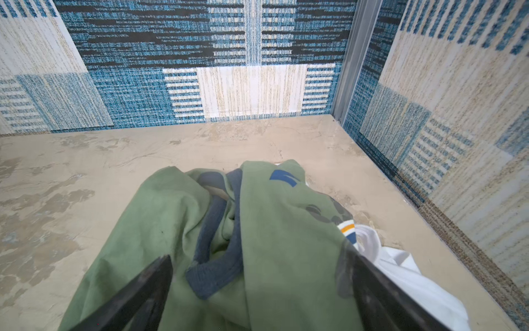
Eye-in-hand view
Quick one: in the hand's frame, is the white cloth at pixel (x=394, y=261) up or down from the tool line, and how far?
down: 9.8 cm

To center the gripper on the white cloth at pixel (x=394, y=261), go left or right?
right

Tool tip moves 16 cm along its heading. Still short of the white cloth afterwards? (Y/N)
N

